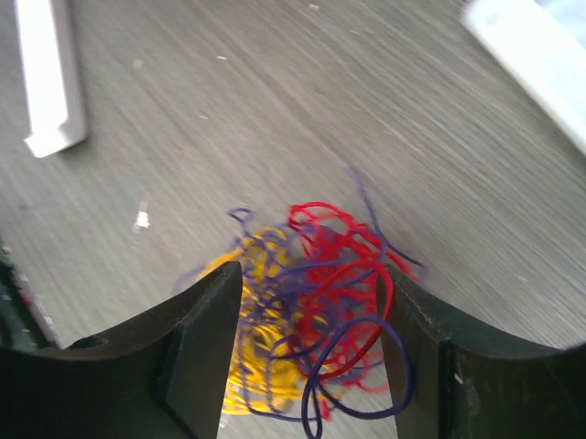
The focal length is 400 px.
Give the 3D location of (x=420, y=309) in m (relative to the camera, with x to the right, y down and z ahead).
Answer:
(0.031, 0.022, 0.095)

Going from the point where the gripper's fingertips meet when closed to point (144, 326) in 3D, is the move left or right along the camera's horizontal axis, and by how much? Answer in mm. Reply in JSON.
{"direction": "left", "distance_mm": 37}

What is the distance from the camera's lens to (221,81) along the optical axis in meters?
0.283

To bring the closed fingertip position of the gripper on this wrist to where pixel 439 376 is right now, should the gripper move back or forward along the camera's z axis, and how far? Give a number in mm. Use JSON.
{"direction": "back", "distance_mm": 76}

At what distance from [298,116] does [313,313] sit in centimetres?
12.9

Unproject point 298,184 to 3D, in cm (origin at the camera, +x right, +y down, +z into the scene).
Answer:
(0.4, -2.2, 25.3)

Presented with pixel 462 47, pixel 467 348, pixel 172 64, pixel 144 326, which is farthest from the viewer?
pixel 172 64

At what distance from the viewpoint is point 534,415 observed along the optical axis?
0.155 feet

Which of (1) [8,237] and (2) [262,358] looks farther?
(1) [8,237]

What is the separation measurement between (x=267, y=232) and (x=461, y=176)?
122 millimetres

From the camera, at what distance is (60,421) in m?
0.051

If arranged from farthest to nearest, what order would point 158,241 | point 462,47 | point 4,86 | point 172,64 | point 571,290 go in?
point 4,86
point 172,64
point 158,241
point 462,47
point 571,290

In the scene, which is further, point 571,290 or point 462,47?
point 462,47

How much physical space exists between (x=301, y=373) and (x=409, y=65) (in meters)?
0.196

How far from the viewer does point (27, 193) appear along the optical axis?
1.028 feet

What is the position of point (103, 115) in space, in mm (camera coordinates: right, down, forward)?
(-143, -79, 307)

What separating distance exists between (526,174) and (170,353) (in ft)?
0.703

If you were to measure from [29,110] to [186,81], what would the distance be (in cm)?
11.6

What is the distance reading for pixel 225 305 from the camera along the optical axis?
4.83 inches

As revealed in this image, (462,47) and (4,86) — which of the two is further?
(4,86)

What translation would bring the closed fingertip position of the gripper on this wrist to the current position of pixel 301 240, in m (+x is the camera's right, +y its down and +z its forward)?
(0.001, -0.007, 0.092)

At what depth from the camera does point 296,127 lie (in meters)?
0.260

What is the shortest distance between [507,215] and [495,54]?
0.087 metres

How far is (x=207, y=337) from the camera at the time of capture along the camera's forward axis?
0.103 metres

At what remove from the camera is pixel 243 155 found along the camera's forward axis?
26.7 cm

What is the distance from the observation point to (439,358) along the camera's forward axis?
0.073 metres

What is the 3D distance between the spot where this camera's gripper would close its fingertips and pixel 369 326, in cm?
7.3
